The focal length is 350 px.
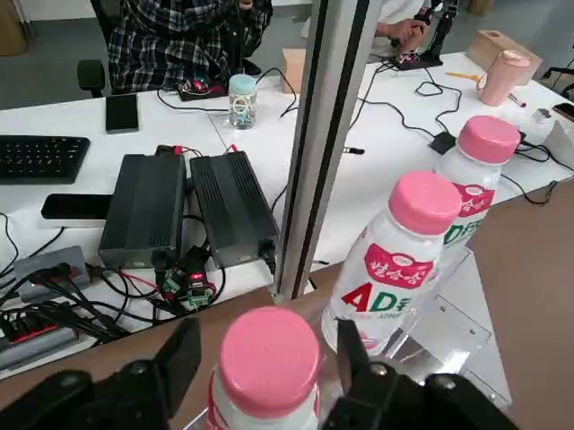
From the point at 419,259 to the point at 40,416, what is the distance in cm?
19.9

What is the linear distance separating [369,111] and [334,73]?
2.575 ft

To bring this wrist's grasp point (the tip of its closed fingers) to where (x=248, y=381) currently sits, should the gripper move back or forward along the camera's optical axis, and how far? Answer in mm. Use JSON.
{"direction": "back", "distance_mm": 30}

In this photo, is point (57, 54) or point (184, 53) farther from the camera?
point (57, 54)

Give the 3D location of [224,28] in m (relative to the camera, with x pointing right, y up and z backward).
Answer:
(-0.226, 0.678, -1.220)

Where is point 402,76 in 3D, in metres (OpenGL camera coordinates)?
(0.391, 0.494, -1.191)

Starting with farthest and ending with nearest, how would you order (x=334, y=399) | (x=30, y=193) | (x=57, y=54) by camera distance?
1. (x=57, y=54)
2. (x=30, y=193)
3. (x=334, y=399)

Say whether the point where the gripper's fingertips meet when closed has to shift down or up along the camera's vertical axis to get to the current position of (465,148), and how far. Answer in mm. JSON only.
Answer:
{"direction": "up", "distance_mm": 106}

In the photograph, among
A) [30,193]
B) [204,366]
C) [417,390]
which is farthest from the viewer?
[30,193]

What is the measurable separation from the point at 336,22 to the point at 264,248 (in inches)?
16.55

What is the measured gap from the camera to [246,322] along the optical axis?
14.0 centimetres

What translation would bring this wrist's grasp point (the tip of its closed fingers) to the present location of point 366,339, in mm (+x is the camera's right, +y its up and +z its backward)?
(74, -52, -139)

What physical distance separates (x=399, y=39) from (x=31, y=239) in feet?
4.245

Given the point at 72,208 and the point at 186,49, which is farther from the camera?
the point at 186,49

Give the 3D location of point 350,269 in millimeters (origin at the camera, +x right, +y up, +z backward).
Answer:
(46, -37, -262)

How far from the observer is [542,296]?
0.629m

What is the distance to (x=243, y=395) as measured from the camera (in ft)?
0.411

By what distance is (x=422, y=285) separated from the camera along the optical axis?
0.239m

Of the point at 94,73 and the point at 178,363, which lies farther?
the point at 94,73

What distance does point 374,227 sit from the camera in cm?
23.3

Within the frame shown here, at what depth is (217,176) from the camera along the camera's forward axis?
0.689 metres

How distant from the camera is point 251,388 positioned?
0.125m

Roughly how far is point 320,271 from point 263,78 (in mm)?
724

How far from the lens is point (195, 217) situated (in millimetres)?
682

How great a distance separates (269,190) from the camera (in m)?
0.756

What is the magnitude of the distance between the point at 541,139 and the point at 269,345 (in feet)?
3.866

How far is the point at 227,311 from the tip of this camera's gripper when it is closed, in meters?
0.419
